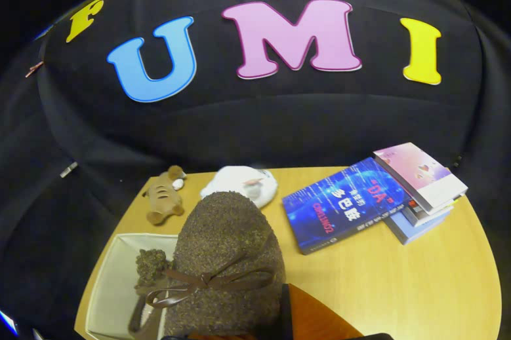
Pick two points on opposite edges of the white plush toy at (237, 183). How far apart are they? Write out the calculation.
Actual size ~ 17.3 cm
Opposite edges: (211, 179), (276, 191)
Apparent size = sqrt((276 - 211)**2 + (191 - 179)**2) = 66 px
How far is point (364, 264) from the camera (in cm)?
41.8
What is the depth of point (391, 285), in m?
0.369
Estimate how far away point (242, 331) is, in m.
0.087
